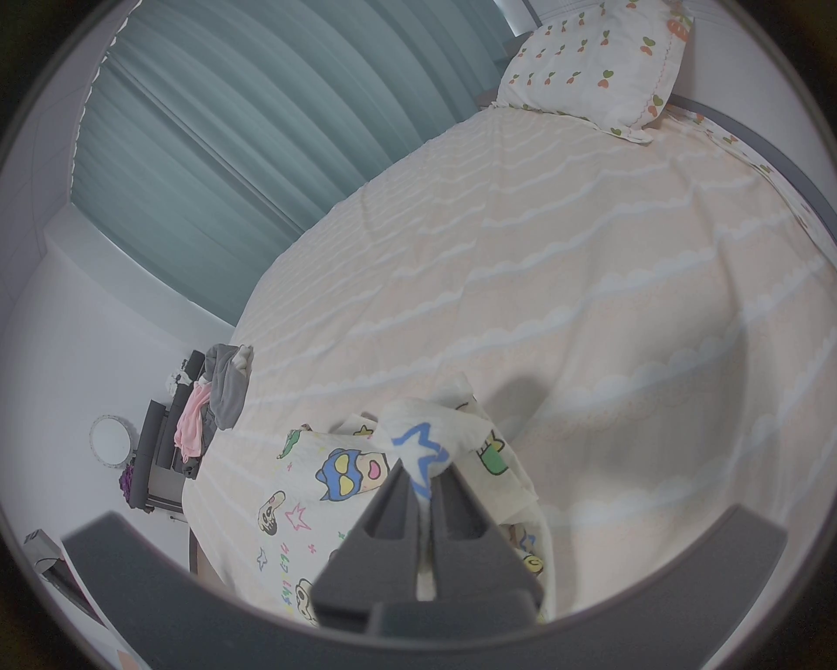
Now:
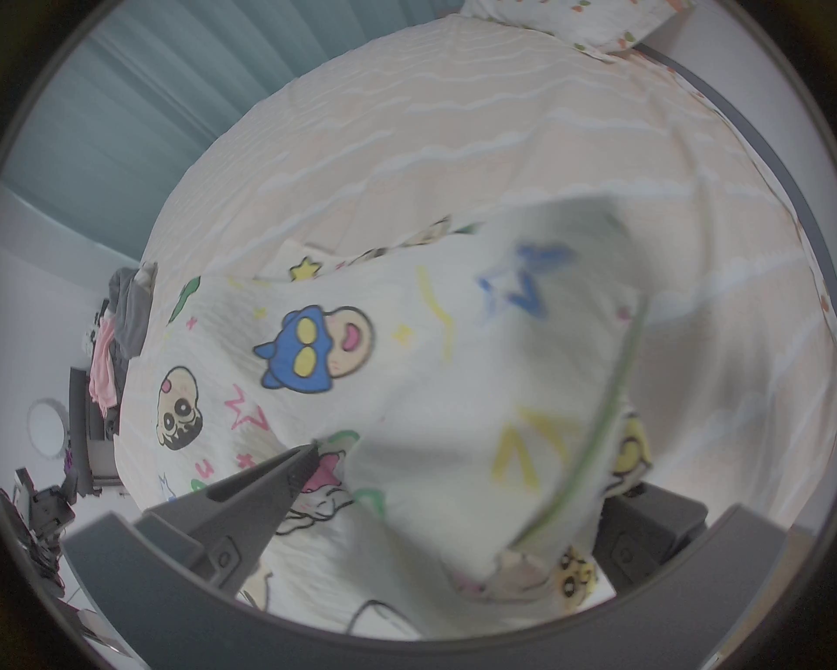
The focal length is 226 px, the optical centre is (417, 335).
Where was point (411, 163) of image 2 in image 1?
[475, 346]
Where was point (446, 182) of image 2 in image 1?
[503, 374]
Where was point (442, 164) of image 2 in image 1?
[501, 351]
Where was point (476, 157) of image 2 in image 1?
[529, 346]
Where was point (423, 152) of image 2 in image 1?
[485, 333]
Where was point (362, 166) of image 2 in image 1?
[435, 338]
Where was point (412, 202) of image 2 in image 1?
[476, 392]
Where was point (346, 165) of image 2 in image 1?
[422, 332]
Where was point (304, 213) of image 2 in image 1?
[390, 373]
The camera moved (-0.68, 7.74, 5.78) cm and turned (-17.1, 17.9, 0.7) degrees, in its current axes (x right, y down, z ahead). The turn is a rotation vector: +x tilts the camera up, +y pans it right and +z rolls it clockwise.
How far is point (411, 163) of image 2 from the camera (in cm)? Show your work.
In image 1: (475, 346)
Lens distortion: too large to triangulate
Depth by eye: about 14.5 cm
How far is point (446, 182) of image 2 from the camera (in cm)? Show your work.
In image 1: (503, 374)
Lens distortion: too large to triangulate
Depth by eye: about 13.2 cm
